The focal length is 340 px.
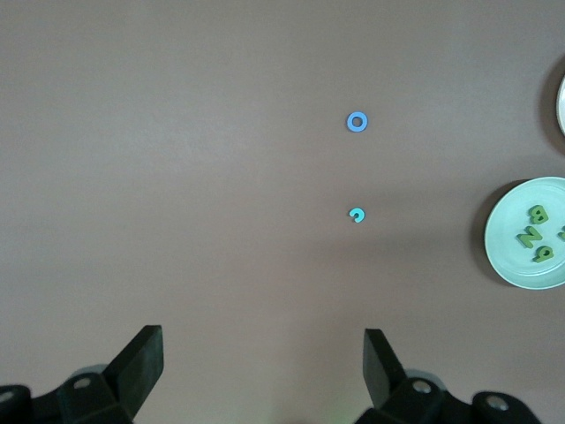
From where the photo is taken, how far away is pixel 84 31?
1.854 feet

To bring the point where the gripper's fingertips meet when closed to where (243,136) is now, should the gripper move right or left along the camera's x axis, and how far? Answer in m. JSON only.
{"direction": "left", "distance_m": 0.062}

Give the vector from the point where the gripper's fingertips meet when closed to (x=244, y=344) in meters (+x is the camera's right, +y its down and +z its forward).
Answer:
(-0.067, 0.185, 0.490)

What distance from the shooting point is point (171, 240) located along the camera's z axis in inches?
24.51

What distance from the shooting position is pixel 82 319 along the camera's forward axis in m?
0.651

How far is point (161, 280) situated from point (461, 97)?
619 millimetres

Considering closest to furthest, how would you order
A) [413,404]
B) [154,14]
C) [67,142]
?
[413,404] → [154,14] → [67,142]

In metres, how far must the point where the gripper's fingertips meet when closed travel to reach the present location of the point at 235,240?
0.464

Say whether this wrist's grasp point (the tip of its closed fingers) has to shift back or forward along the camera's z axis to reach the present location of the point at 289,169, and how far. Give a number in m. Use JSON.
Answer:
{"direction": "forward", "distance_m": 0.434}

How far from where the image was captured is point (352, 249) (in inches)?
24.40

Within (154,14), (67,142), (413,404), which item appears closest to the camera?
(413,404)

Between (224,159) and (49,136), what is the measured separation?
310 millimetres

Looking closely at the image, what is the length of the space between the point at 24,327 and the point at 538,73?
103.5cm

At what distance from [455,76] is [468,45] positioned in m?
0.052

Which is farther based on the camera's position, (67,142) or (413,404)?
(67,142)

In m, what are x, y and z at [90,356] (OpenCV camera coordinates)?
(-0.381, 0.275, 0.663)

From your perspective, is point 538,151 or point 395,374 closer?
point 395,374

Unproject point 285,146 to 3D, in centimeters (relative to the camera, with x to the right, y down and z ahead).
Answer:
(0.1, -12.0, 59.2)

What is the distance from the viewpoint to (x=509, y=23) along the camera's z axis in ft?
1.815

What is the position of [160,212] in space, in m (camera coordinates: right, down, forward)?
(-0.225, -0.006, 0.614)

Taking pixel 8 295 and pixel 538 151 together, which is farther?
pixel 8 295

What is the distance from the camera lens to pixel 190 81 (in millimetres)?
576

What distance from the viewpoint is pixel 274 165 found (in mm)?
598

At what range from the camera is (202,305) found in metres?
0.642

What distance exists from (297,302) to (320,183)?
22.5 cm

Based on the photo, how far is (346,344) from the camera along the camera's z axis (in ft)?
2.135

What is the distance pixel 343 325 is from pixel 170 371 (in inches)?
13.75
